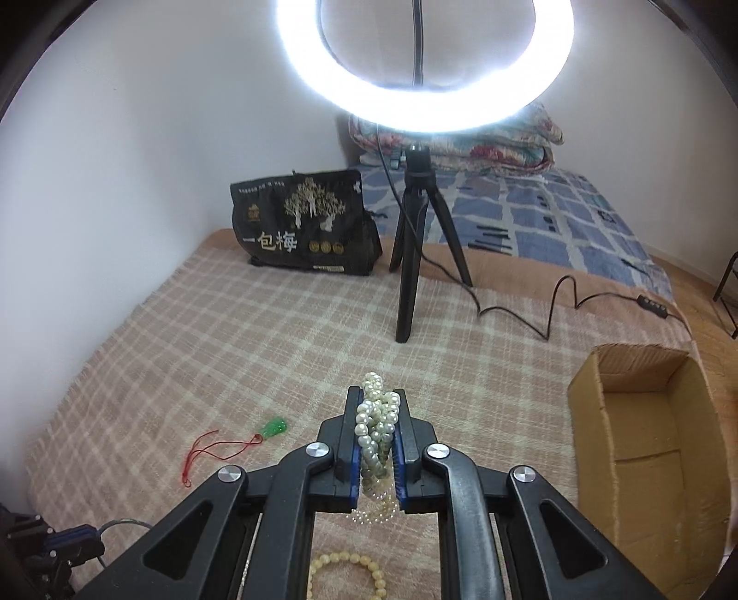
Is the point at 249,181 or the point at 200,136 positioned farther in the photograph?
the point at 200,136

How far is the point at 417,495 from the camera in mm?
63

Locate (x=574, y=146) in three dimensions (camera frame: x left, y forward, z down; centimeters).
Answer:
(-97.3, 90.6, -83.4)

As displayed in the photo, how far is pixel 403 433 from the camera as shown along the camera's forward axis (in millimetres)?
86

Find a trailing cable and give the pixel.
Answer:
(554, 305)

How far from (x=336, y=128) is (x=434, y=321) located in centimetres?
91.3

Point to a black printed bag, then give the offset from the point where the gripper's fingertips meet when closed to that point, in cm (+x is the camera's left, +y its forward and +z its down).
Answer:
(299, 226), offset (10.3, 25.3, -17.0)

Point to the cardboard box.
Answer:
(646,439)

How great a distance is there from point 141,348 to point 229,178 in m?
0.442

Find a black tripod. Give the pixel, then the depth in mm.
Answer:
[411, 259], 283 mm

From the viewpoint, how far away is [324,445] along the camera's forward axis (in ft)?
0.253

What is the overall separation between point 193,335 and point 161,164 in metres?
0.365

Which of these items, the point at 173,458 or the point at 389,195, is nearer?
the point at 173,458

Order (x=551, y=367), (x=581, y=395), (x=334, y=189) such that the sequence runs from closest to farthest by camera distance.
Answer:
(x=581, y=395) < (x=551, y=367) < (x=334, y=189)

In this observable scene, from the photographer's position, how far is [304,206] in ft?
1.187

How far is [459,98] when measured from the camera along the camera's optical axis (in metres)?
0.168

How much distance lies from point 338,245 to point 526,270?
0.277 m

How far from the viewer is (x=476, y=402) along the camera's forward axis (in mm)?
239

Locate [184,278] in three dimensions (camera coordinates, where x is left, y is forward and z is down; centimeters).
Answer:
(35.8, 45.8, -8.2)

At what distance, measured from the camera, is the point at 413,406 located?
24.4 centimetres

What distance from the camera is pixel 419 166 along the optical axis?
0.800 feet

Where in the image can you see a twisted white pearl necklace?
(376, 425)
